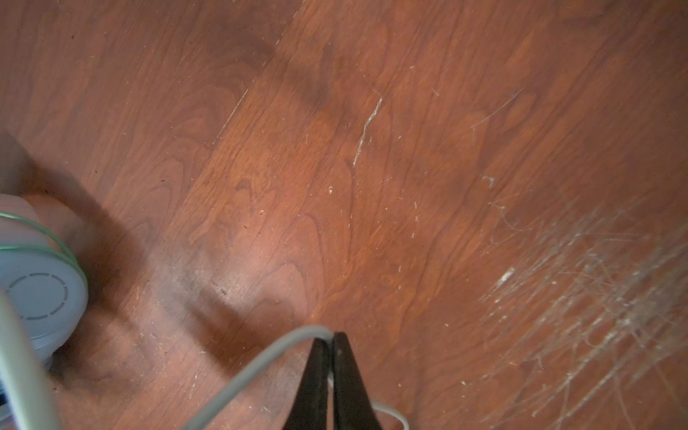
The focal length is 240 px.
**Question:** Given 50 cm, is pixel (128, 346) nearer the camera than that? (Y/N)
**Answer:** Y

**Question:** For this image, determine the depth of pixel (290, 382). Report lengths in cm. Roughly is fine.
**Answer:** Depth: 21 cm.

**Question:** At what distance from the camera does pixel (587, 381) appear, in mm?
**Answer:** Around 171 mm.

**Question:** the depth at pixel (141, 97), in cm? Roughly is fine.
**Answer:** Looks like 22 cm.

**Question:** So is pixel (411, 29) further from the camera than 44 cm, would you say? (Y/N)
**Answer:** N

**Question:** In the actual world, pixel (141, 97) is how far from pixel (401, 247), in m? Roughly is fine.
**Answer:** Roughly 0.26 m in a straight line.

